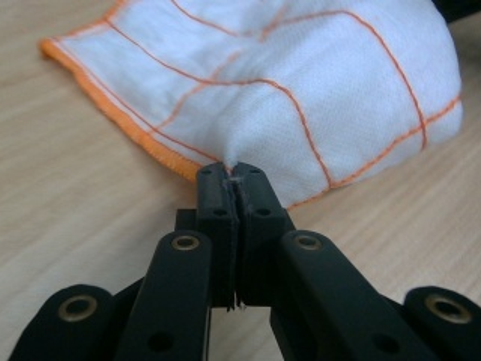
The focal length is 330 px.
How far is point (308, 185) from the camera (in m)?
0.11
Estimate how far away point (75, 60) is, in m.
0.17
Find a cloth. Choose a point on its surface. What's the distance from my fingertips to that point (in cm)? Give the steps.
Where the fingertips would meet: at (226, 199), depth ≈ 11.2 cm
Cloth: at (301, 87), depth ≈ 10.7 cm
Forward = object depth - fingertip depth = 10.7 - 11.2 = -0.5 cm
Right of the fingertips ≈ 2.4 cm
Down from the fingertips ≈ -3.7 cm
Distance = √(forward² + right² + down²) = √((-0.5)² + 2.4² + (-3.7)²) = 4.4 cm
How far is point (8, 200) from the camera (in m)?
0.14
